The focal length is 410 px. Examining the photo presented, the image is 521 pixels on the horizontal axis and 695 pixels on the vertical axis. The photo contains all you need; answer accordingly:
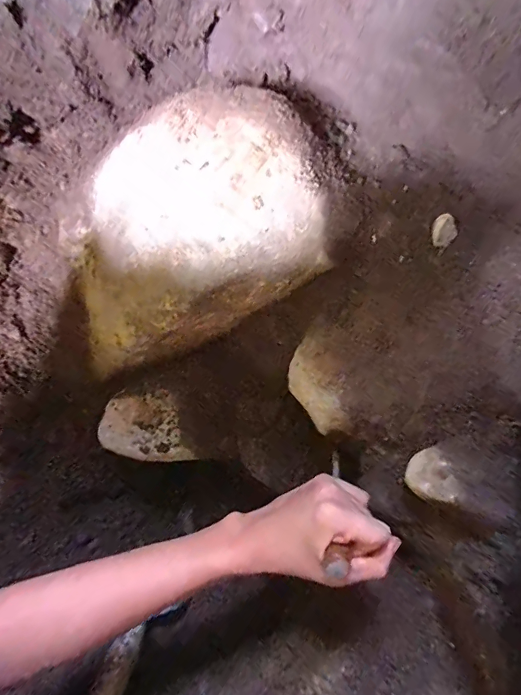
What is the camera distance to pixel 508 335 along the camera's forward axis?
0.35m

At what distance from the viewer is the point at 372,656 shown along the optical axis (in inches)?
16.77

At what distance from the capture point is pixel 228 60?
1.420 ft

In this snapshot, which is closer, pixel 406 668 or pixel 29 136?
pixel 406 668

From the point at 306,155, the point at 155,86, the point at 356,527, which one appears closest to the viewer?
the point at 356,527

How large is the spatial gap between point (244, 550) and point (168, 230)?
28.2 cm

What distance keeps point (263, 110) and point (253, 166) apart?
0.06 meters

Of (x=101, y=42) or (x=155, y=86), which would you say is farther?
(x=155, y=86)

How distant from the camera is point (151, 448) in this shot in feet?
1.58

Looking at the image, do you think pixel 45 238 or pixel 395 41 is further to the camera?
pixel 45 238

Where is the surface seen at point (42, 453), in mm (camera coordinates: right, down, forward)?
(-280, 136, 533)

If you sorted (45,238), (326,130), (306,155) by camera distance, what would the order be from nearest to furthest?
(306,155)
(326,130)
(45,238)

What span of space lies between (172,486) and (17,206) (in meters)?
0.42

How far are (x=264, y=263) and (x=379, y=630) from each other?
0.40 meters

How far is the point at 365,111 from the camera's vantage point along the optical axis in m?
0.42

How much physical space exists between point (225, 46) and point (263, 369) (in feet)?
1.16

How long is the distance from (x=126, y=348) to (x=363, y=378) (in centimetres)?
25.3

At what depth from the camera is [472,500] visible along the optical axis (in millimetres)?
339

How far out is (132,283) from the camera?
41.1cm

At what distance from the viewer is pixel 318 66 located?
41.1 centimetres

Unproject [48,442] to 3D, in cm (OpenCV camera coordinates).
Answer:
(-27.3, 12.2, 53.3)

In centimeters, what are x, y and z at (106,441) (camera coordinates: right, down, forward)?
(-17.5, 10.6, 47.0)

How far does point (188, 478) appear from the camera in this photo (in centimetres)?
59.7
